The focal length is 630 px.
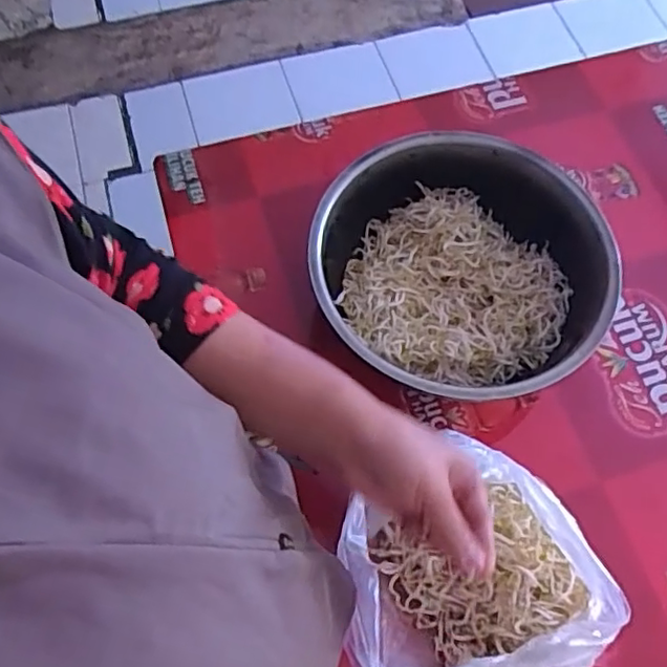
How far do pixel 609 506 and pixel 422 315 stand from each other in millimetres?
264

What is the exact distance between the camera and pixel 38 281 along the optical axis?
0.243 m

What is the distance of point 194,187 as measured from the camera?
765 millimetres

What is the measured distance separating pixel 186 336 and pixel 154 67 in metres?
1.675

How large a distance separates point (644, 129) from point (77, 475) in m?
0.836

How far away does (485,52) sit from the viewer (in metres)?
1.936

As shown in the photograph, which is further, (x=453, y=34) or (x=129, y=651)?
(x=453, y=34)

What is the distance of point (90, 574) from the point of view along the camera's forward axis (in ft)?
0.720

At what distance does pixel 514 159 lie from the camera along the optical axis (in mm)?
671

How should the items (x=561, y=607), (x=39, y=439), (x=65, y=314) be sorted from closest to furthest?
1. (x=39, y=439)
2. (x=65, y=314)
3. (x=561, y=607)

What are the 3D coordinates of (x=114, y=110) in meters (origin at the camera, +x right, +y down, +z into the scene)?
(-0.613, -0.625, 1.767)

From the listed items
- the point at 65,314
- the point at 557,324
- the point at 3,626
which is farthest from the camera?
the point at 557,324

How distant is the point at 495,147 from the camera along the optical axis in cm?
67.0

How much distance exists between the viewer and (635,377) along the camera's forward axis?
682 millimetres

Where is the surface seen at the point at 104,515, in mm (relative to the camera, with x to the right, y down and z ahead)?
(-85, 67, 233)

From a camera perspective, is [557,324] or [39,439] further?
[557,324]

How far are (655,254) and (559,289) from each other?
0.166m

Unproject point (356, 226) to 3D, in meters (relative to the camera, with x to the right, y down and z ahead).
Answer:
(0.026, -0.124, 0.729)

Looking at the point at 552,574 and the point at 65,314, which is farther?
the point at 552,574

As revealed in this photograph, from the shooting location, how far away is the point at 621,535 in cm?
61.0

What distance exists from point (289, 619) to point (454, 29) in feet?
6.214

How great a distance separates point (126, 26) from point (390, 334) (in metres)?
1.658

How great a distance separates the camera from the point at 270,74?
184.0 centimetres
